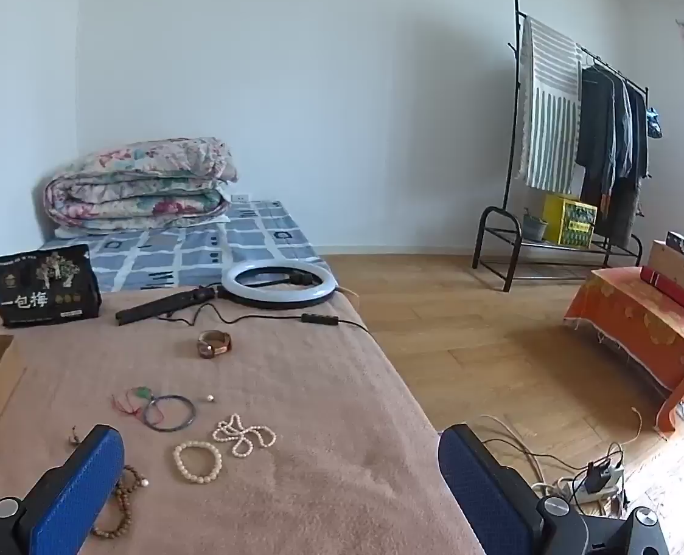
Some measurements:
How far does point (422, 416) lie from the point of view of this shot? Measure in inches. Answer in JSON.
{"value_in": 19.3}

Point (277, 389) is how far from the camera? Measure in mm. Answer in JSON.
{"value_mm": 500}

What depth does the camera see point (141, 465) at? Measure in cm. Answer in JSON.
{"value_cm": 33.8}

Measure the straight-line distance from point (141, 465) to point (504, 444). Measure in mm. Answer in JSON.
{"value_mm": 856}

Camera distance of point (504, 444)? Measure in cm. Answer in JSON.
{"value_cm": 84.3}

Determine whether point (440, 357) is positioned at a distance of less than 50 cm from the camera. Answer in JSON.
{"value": false}

